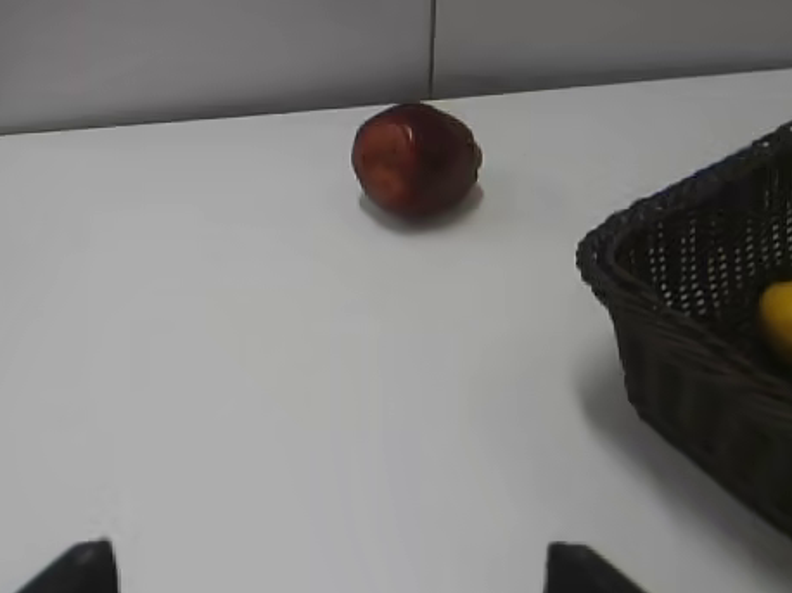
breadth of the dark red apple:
79 mm
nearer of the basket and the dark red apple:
the basket
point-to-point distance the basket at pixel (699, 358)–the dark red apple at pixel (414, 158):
248 mm
